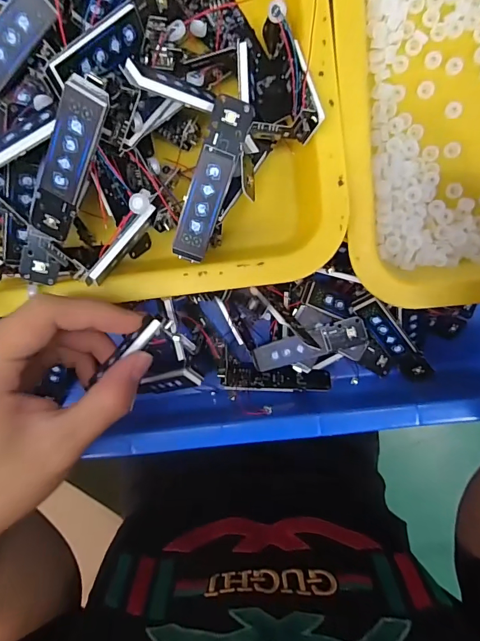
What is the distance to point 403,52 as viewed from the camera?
0.22 meters

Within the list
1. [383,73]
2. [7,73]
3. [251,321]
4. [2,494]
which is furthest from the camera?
[251,321]

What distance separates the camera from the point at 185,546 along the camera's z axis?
1.111 ft

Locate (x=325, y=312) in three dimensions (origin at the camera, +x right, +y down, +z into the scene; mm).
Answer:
(59, -5, 282)

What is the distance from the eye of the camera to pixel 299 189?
234 mm

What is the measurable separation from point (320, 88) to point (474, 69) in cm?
9.4

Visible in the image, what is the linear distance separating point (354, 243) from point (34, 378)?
0.18 metres

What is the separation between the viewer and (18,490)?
0.566 ft

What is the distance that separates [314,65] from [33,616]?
384 mm

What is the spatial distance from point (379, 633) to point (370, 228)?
9.80 inches

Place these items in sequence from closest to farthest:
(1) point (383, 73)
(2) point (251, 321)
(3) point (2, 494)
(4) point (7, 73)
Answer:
(3) point (2, 494) < (4) point (7, 73) < (1) point (383, 73) < (2) point (251, 321)

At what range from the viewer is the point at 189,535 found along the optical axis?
0.35m

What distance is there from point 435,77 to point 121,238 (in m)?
0.19

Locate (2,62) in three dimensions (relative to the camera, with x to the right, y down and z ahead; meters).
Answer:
(-0.110, -0.120, 0.190)

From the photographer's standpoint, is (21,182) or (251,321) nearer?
(21,182)

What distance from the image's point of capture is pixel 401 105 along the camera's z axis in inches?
8.98

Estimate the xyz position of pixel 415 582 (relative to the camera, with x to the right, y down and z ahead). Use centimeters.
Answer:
(12.4, 18.6, 29.0)

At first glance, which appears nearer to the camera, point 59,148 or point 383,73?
point 59,148

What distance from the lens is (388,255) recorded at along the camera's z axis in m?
0.23

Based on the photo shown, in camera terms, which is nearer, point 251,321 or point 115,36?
point 115,36

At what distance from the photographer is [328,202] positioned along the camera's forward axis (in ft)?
0.68

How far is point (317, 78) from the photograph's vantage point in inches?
8.04

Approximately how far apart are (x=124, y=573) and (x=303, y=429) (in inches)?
6.85
